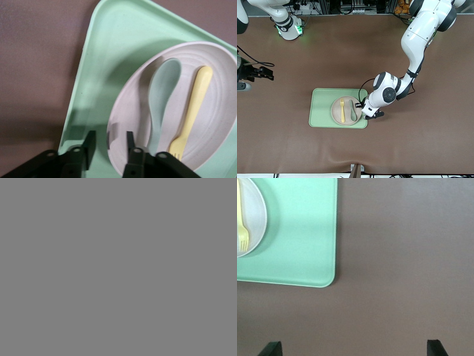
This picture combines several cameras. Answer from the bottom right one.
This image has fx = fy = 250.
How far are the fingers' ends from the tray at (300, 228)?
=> About 414 millimetres straight-line.
